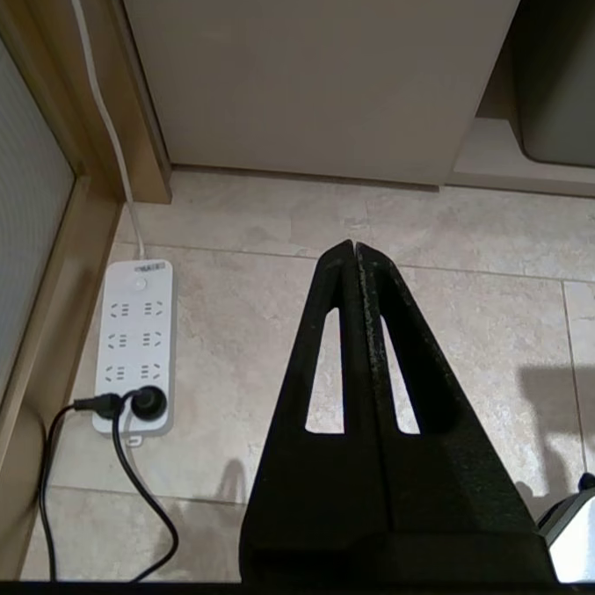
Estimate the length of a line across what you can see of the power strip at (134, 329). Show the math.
Physical span ≈ 22.5 cm
Edges: (133, 435), (136, 261)
Span in pixels = √((136 - 133)² + (435 - 261)²) = 174 px
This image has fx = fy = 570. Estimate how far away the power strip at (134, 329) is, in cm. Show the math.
Distance = focal length × physical span / span in pixels = 570 × 22.5 / 174 = 73.7 cm
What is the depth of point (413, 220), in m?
0.83
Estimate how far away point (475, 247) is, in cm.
81.0
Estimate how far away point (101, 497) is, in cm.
64.5
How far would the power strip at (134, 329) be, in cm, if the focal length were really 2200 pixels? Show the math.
Distance = focal length × physical span / span in pixels = 2200 × 22.5 / 174 = 284.5 cm
